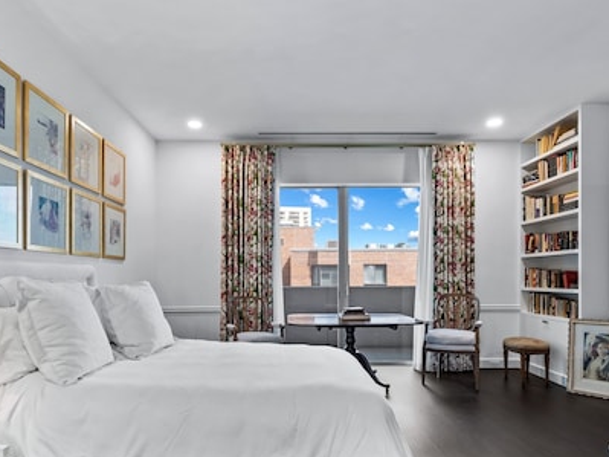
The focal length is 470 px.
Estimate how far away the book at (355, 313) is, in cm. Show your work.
Edge pixels: (340, 315), (370, 315)
Actual span ≈ 28.7 cm
Span in the image = 370 − 340 = 30 px
Depth = focal length × actual span ÷ span in the image = 470 × 28.7 ÷ 30 = 449.6 cm
